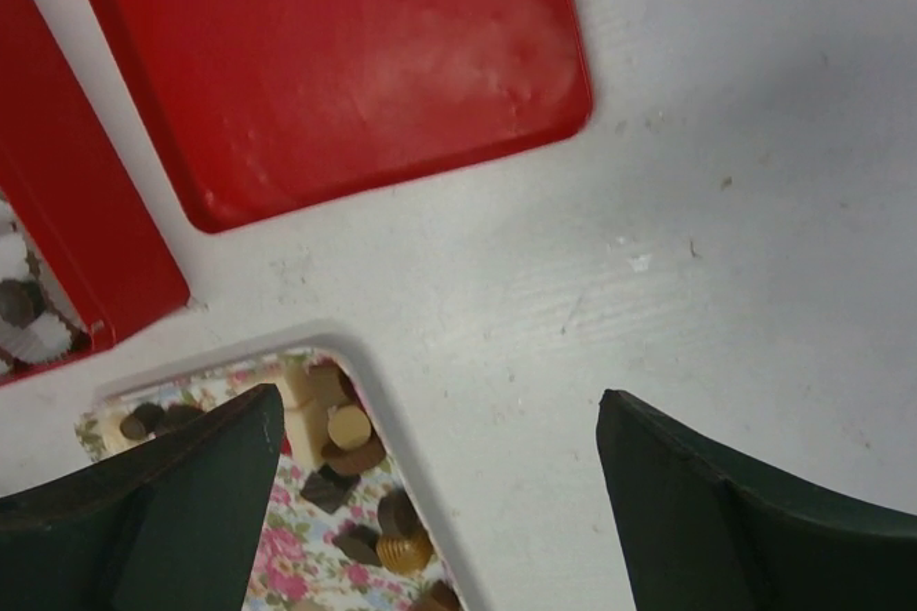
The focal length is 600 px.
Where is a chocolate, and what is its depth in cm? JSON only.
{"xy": [327, 490], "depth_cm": 33.3}
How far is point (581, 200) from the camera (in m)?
0.248
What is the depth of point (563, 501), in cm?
31.3
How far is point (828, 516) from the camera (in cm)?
7.1
